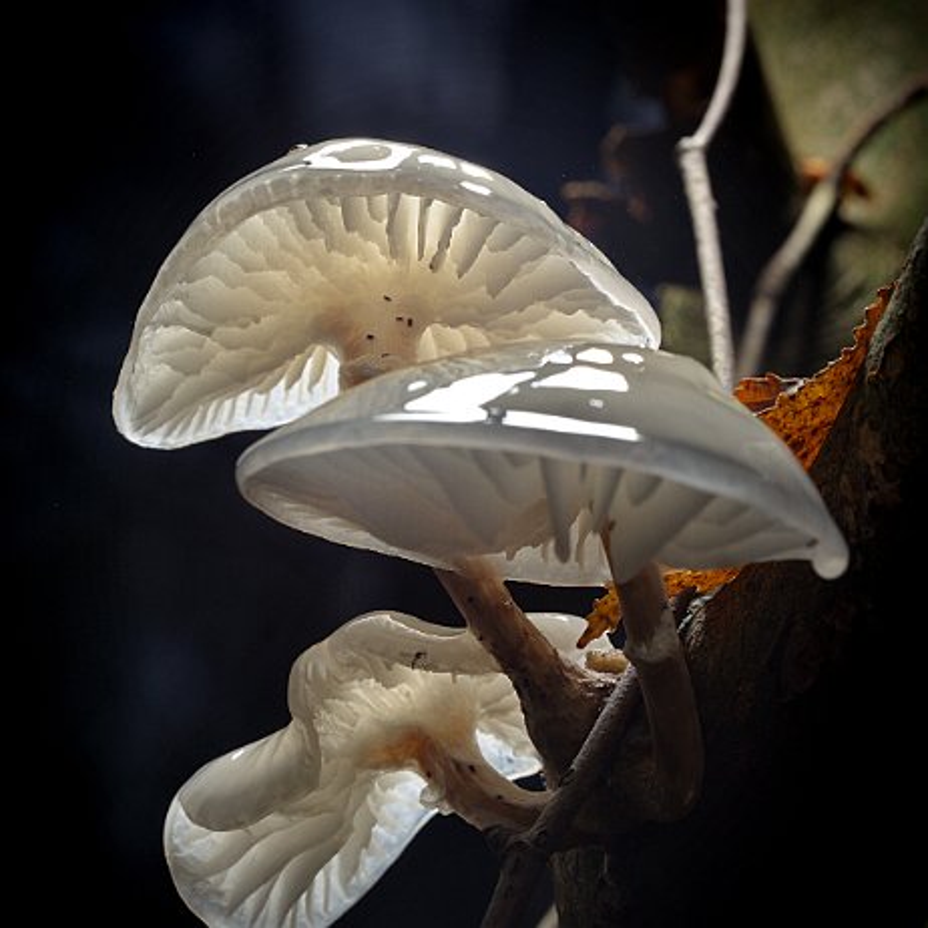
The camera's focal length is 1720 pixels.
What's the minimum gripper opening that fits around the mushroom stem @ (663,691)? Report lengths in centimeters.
approx. 0.6 cm

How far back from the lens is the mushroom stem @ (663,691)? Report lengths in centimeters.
approx. 18.9 cm

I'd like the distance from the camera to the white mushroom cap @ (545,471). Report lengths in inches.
approx. 6.8 in

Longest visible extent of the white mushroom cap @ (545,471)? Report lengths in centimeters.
approx. 5.8 cm

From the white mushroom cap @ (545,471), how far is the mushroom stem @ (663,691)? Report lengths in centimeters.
approx. 3.2 cm

